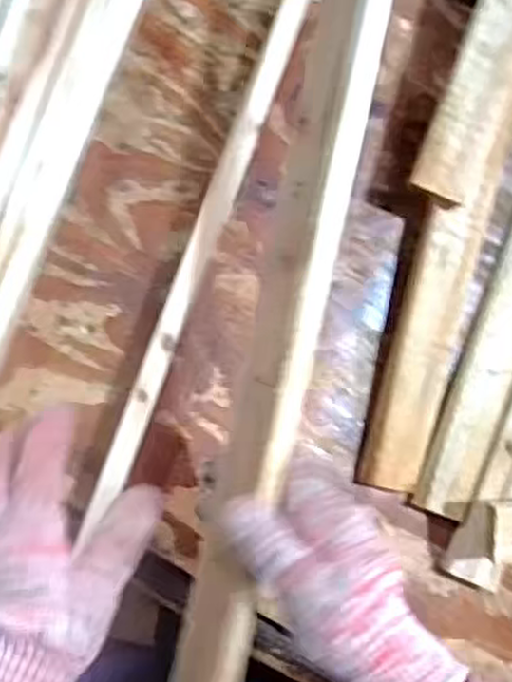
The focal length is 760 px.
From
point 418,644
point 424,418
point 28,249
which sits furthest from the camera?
point 424,418

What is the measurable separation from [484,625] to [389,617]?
0.223 metres

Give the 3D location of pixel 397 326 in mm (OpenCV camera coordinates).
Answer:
(100, -9, 546)

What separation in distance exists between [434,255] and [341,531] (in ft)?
0.762

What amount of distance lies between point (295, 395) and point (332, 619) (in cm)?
11.4

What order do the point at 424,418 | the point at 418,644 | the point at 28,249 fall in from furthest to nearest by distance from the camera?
the point at 424,418
the point at 28,249
the point at 418,644

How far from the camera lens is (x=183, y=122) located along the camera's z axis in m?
0.544

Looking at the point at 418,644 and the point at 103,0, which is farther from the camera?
the point at 103,0

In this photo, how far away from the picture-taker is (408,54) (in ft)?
1.875

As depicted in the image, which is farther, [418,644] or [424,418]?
[424,418]

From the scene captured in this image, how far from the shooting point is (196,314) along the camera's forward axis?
54.3 centimetres

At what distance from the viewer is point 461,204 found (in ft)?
1.730

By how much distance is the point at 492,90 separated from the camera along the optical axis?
0.514 metres

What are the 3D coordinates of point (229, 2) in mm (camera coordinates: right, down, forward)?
(-20, -239, 556)

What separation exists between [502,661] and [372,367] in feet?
0.779

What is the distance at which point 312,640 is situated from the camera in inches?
14.45

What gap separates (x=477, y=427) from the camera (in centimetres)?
55.0

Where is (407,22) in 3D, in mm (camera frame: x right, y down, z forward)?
(109, -230, 572)

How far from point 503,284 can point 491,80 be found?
5.56 inches

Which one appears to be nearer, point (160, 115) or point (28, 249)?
point (28, 249)

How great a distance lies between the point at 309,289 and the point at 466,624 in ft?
1.020

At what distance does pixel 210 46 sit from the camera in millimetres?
550

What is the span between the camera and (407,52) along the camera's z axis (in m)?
0.572
